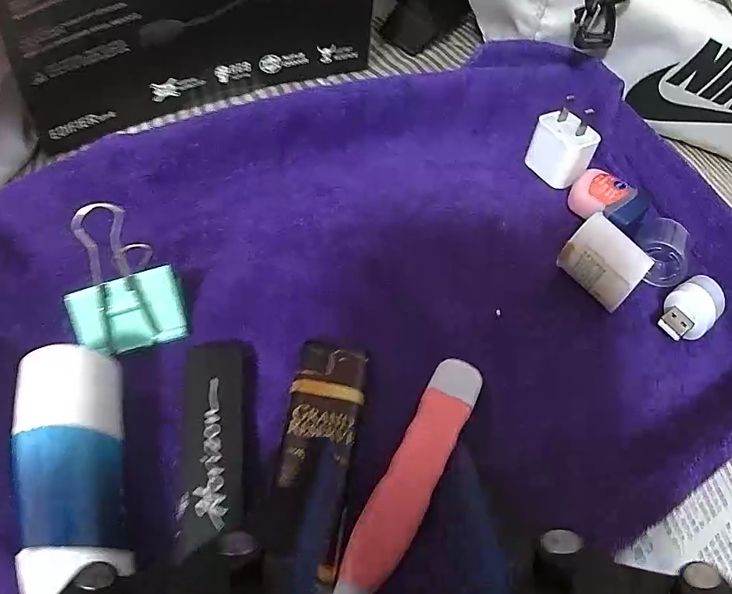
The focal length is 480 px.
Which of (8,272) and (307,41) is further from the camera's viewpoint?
(307,41)

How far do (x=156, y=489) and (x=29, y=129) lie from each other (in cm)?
22.3

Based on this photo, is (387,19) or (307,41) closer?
(307,41)

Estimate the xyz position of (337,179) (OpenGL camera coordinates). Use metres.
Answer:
(-0.014, 0.054, -0.215)

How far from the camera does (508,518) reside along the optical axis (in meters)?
0.082

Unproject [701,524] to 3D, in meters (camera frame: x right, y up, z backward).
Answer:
(0.126, -0.084, -0.133)

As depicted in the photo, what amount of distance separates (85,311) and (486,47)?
0.805ft

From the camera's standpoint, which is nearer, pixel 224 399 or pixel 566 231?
pixel 224 399

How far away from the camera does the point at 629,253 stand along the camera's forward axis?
0.540ft

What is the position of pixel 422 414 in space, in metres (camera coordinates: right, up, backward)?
(0.017, -0.035, -0.141)

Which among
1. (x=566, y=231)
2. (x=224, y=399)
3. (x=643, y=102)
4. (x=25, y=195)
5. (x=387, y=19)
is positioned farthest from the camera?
(x=387, y=19)

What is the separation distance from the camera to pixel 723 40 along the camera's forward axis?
0.195m

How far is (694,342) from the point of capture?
17.5cm

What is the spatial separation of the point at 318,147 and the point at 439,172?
2.29 inches

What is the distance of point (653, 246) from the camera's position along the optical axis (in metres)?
0.179

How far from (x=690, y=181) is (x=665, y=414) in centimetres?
12.4

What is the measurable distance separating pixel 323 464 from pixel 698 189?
0.218 m

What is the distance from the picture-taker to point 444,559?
0.126 m

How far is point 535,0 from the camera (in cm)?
22.3

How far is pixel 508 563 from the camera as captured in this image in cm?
7.0

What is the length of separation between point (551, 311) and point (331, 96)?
13.4 centimetres

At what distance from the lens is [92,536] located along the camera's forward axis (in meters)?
0.099

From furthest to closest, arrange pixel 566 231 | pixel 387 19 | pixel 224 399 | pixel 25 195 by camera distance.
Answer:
pixel 387 19, pixel 566 231, pixel 25 195, pixel 224 399
